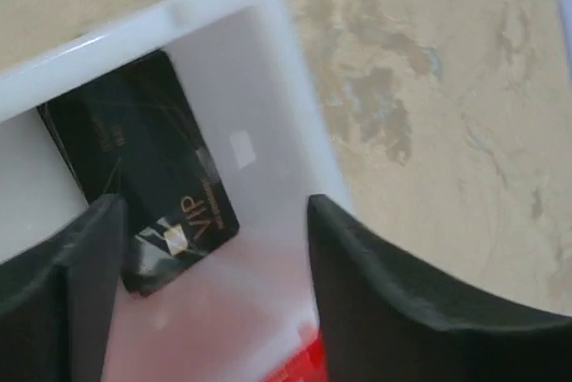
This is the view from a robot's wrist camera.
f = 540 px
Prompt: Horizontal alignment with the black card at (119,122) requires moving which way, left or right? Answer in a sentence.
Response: With respect to the fingers, the black card at (119,122) is located on the left.

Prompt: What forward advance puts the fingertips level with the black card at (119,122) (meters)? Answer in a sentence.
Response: In the gripper's forward direction, the gap from the tips to the black card at (119,122) measures 0.059 meters.

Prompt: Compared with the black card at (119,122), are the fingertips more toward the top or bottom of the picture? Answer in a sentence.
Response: The fingertips are closer to the bottom edge than the black card at (119,122).

